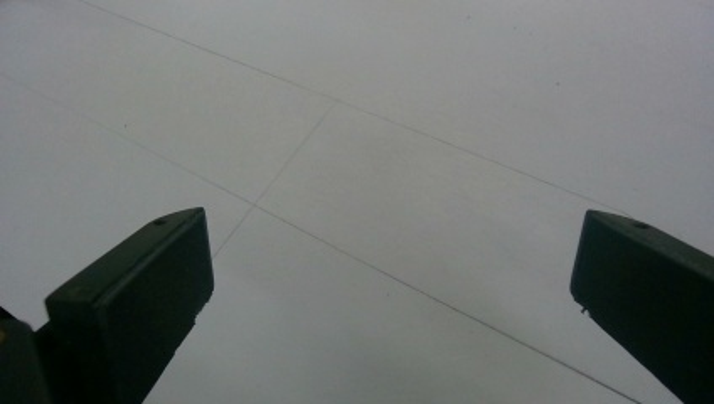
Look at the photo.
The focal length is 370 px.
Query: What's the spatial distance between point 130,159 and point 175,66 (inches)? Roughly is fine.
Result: Approximately 3 inches.
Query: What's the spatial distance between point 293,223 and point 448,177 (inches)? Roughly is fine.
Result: Approximately 4 inches.
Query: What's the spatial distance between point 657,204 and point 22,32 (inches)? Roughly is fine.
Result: Approximately 19 inches.
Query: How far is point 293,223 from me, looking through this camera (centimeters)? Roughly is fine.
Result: About 21 centimeters from the camera.
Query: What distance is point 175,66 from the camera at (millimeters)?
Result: It's roughly 272 millimeters from the lens.
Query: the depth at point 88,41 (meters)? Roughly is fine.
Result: Close to 0.29 meters.
